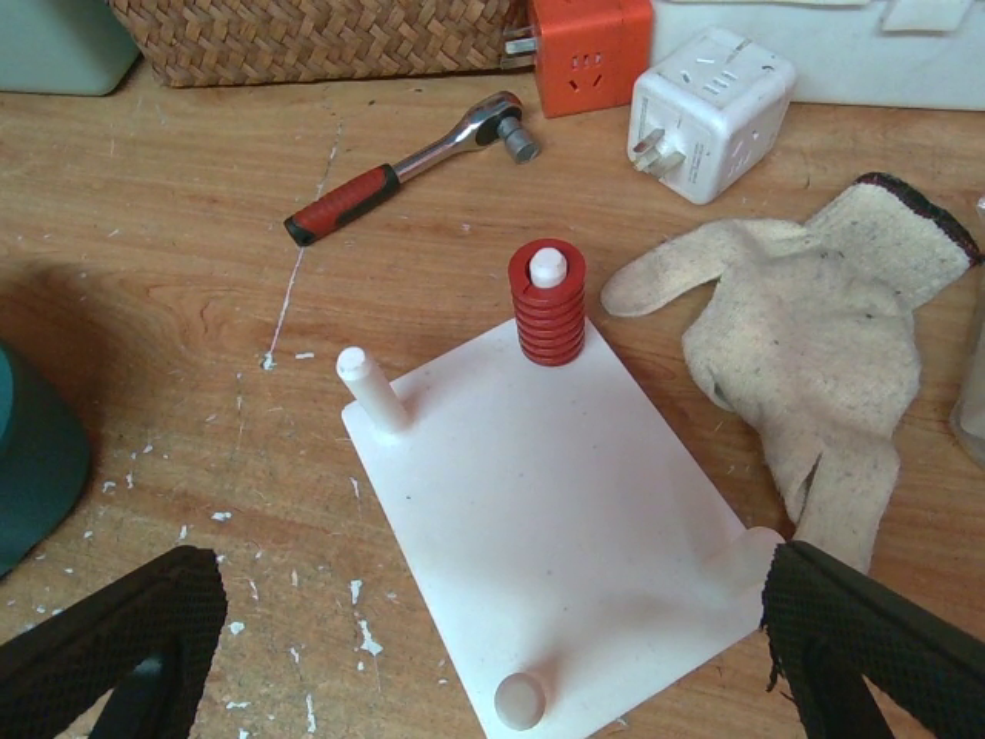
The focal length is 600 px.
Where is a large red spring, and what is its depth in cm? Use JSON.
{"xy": [548, 311], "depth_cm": 22.9}
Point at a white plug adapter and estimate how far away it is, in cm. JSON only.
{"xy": [710, 108], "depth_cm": 27.1}
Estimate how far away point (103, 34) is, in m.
0.396
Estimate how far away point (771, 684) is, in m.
0.213
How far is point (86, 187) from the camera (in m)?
0.383
